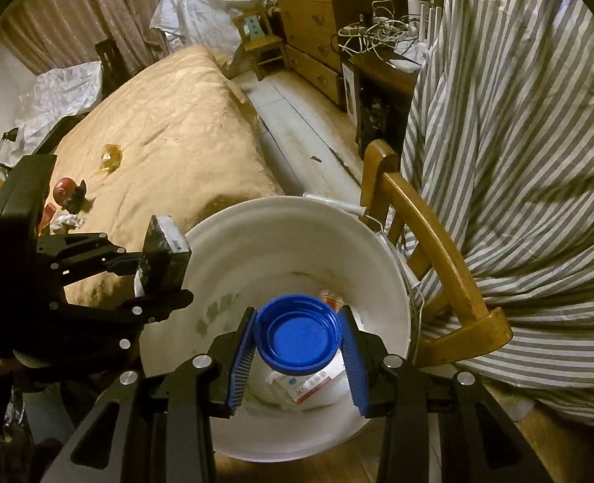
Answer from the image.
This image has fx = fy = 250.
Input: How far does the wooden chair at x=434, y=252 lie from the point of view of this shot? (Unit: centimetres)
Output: The depth is 23.8cm.
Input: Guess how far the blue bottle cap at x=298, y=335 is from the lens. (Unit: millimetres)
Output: Looks like 111mm.
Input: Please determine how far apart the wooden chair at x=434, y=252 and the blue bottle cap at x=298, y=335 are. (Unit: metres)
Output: It comes to 0.195m.
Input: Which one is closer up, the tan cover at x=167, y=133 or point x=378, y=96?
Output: Going with the tan cover at x=167, y=133.
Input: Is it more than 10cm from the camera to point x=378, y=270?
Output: Yes.
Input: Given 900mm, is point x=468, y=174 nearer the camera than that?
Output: Yes.
